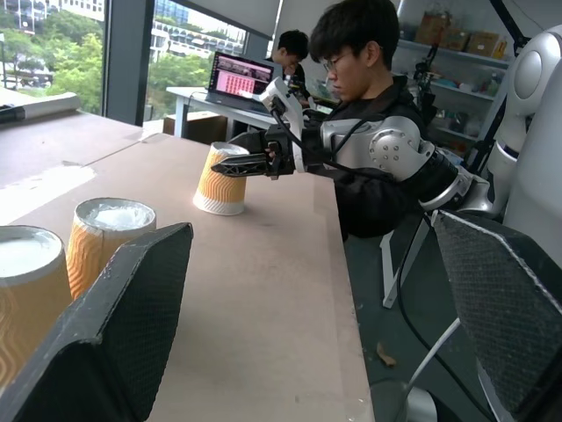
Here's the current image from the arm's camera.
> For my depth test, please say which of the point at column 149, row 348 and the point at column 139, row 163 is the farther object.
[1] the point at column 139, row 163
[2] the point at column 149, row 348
1
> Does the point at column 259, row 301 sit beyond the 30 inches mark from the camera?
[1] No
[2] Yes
1
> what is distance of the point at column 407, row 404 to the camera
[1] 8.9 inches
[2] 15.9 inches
2
